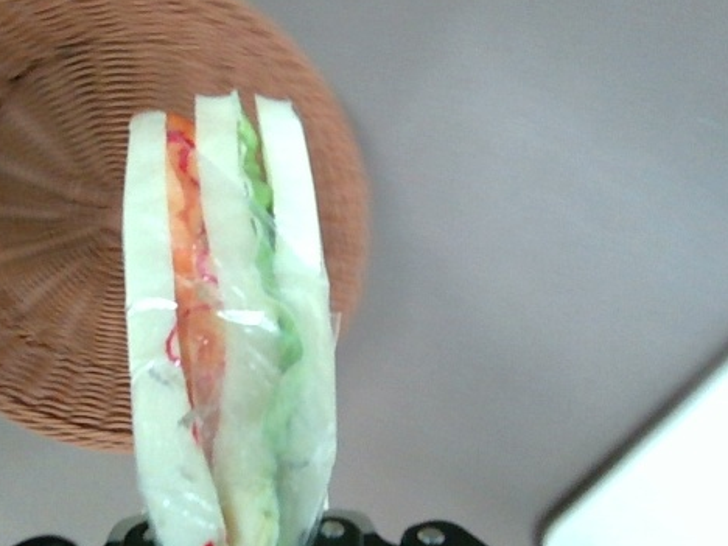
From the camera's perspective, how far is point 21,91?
1.125 ft

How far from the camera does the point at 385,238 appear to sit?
1.322 ft

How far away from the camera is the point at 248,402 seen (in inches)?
4.74

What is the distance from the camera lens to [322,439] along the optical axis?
12.5 cm

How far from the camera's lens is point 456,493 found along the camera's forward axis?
0.46 meters

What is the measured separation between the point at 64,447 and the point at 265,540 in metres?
0.39

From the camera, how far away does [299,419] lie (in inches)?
4.88

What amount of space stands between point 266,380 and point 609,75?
34.5 centimetres

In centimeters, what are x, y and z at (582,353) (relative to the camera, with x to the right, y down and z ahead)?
(15.2, 5.7, 43.2)

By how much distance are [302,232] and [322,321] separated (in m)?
0.02

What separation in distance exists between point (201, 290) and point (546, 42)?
1.072 feet

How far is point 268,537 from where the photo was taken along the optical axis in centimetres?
10.7

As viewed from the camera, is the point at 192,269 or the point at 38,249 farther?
the point at 38,249

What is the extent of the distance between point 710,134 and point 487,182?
0.473 ft

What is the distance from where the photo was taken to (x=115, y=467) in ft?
1.44

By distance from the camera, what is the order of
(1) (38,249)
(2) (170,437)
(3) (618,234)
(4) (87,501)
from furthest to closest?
1. (4) (87,501)
2. (3) (618,234)
3. (1) (38,249)
4. (2) (170,437)

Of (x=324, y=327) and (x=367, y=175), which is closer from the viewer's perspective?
(x=324, y=327)

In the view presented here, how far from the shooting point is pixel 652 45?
1.249ft

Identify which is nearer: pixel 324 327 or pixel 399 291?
pixel 324 327

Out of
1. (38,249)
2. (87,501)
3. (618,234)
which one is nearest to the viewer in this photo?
(38,249)

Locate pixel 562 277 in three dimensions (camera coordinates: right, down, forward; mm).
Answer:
(134, 3, 417)

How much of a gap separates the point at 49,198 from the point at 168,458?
311 millimetres

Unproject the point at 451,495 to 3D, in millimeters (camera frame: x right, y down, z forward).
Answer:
(65, 166, 456)
